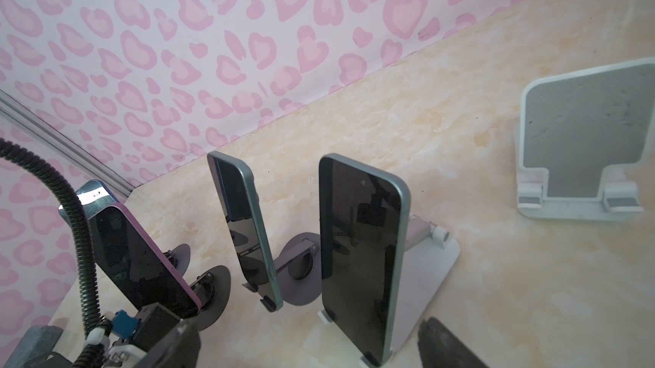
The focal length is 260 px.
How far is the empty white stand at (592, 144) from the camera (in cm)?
17.8
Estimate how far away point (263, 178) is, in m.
0.466
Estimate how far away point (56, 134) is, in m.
0.703
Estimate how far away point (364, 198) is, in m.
0.155
